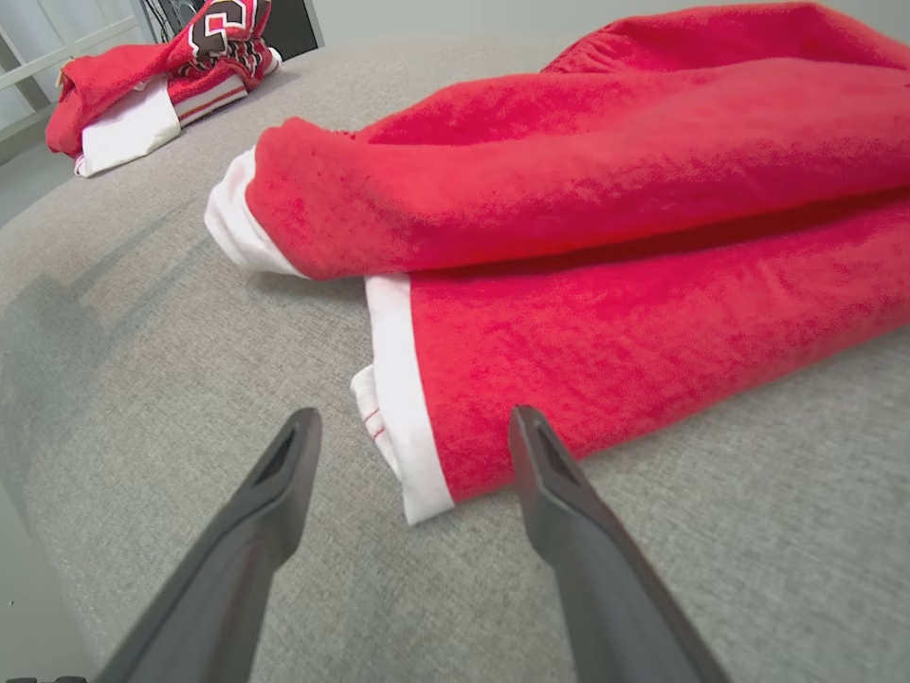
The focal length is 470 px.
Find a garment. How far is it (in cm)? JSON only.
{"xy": [140, 83], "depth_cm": 35.2}
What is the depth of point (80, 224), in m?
0.308
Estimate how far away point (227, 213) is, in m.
0.171
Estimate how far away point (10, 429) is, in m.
0.210
